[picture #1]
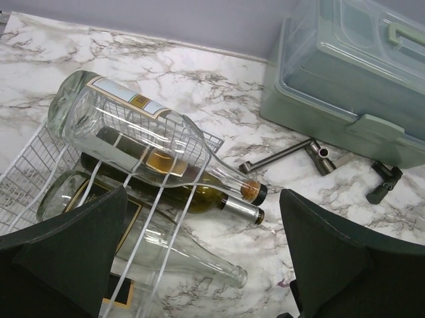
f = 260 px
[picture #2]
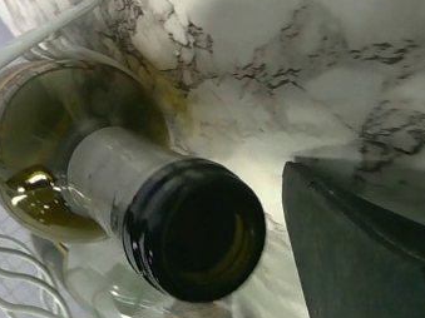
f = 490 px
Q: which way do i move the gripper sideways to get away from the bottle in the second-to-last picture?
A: right
